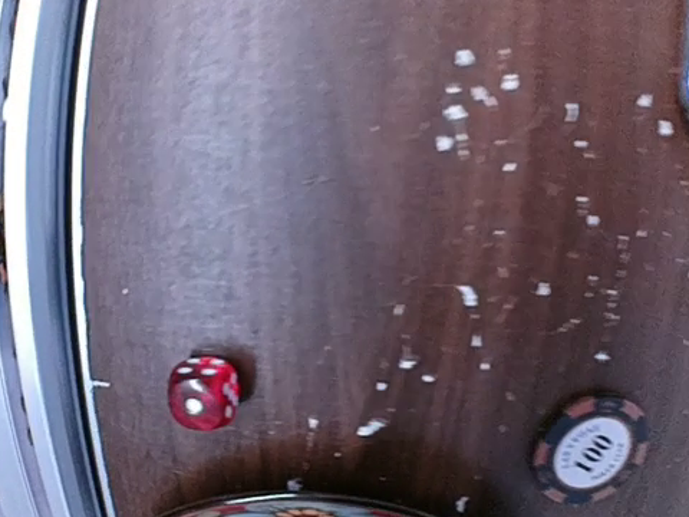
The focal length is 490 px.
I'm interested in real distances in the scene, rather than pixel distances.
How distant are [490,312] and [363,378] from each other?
39 mm

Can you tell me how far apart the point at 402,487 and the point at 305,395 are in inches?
1.68

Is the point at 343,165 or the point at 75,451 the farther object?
the point at 75,451

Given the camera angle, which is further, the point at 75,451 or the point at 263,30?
the point at 75,451

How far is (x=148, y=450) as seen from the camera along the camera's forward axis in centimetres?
14.1

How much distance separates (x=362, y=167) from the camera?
0.122 meters

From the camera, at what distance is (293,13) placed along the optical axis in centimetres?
11.7

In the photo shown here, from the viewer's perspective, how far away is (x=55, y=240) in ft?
0.438

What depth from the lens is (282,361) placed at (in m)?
0.132

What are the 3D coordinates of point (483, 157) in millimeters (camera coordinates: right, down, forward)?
(35, -26, 120)

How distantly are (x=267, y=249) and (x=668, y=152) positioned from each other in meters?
0.116

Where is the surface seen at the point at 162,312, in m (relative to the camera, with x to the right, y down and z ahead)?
(-0.052, 0.015, 0.132)

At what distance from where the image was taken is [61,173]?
0.130m

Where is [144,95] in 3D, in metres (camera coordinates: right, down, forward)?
(-0.055, -0.045, 0.122)

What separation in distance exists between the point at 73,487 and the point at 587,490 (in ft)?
0.594

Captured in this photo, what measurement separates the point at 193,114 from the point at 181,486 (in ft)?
0.379

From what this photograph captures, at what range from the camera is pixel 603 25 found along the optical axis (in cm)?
11.1

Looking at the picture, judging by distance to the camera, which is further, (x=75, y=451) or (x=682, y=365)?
(x=75, y=451)

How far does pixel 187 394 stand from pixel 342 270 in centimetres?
5.2

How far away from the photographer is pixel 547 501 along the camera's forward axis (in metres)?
0.135

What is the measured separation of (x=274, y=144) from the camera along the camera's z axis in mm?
123
